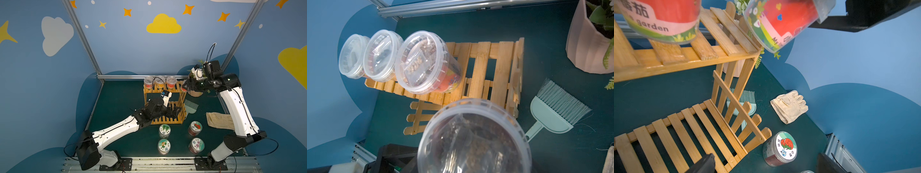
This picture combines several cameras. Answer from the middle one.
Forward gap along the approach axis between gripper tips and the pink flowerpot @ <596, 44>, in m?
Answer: Looks like 0.183 metres.
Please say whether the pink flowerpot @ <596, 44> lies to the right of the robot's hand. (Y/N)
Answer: Y.
